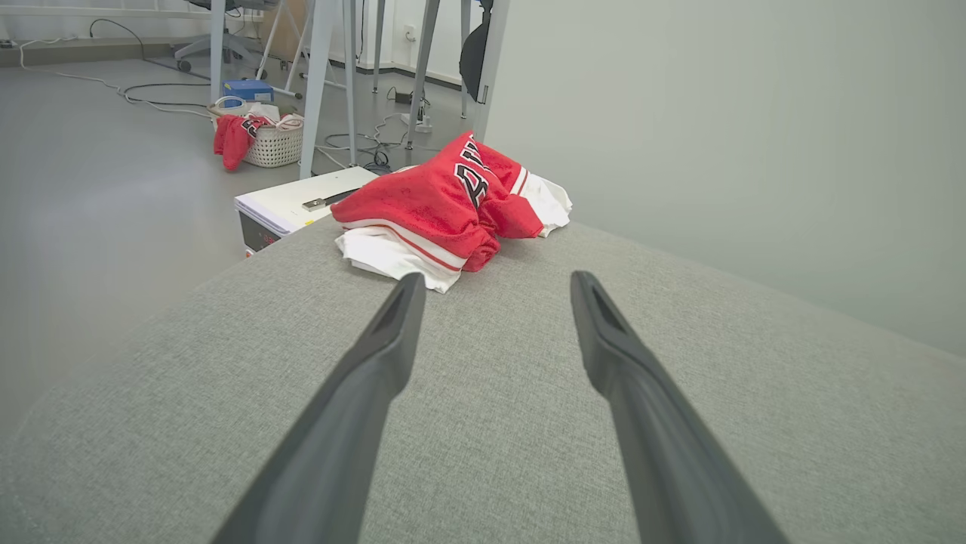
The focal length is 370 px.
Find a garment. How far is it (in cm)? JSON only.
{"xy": [236, 133], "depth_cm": 114.1}
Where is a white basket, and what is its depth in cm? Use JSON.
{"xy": [273, 152], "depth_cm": 122.7}
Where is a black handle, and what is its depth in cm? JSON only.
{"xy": [699, 507], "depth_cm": 5.0}
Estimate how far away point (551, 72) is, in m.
0.642
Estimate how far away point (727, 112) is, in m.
0.559
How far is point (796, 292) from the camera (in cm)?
62.7
